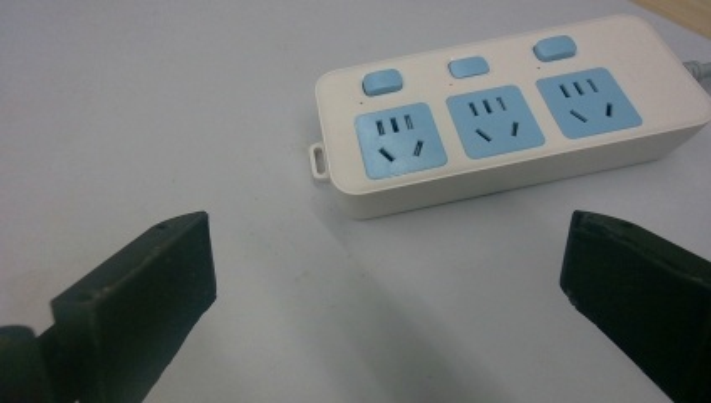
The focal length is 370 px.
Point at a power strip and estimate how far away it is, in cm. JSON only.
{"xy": [467, 121], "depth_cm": 15.8}
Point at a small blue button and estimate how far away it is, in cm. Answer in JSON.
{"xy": [472, 66], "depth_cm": 17.2}
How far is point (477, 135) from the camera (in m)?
0.15
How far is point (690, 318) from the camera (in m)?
0.06
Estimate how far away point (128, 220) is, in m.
0.18
